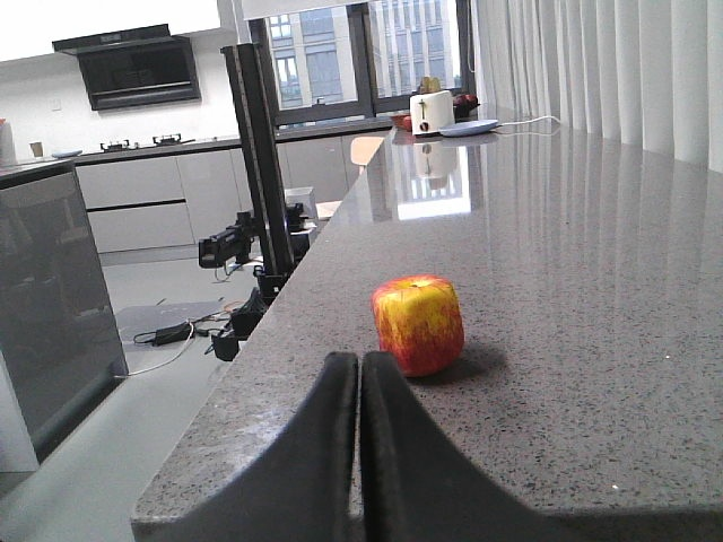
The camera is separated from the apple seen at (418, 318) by 37.4 centimetres.
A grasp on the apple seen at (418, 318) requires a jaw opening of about 5.8 centimetres.
